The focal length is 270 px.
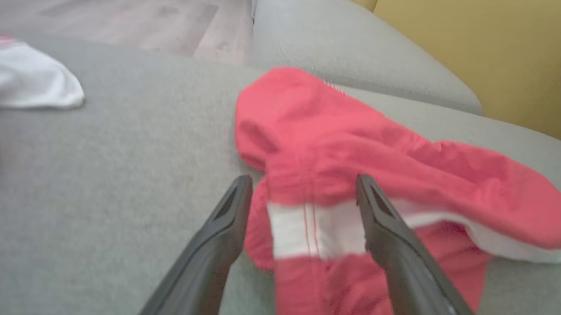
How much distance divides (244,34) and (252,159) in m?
1.66

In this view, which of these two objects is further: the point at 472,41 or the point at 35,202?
the point at 472,41

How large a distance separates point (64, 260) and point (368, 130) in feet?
0.62

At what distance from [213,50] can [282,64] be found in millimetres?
922

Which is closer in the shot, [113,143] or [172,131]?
[113,143]

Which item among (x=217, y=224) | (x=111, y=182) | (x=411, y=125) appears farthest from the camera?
(x=411, y=125)

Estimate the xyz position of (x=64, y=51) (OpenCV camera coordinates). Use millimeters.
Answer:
(-220, -109, 281)

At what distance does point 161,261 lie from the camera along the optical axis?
0.444 ft

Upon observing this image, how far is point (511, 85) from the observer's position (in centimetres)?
60.6

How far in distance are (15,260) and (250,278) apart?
0.353 feet

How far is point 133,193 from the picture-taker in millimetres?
161

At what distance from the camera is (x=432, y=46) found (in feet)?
2.99

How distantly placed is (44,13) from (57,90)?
153.6cm

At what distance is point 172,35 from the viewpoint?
1380 millimetres

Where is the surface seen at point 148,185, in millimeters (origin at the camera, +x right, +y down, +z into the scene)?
(-80, 17, 167)

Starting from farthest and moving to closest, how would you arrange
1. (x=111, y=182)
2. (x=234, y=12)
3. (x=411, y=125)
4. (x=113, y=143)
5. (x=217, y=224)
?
(x=234, y=12)
(x=411, y=125)
(x=113, y=143)
(x=111, y=182)
(x=217, y=224)

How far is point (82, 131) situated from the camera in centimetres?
19.1

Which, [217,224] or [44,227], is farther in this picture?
[44,227]

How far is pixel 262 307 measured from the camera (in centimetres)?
12.8

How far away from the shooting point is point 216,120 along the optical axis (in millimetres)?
231

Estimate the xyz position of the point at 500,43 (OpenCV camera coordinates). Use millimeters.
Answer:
(587, -308, 649)

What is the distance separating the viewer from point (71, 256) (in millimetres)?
129

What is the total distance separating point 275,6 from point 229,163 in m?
0.87
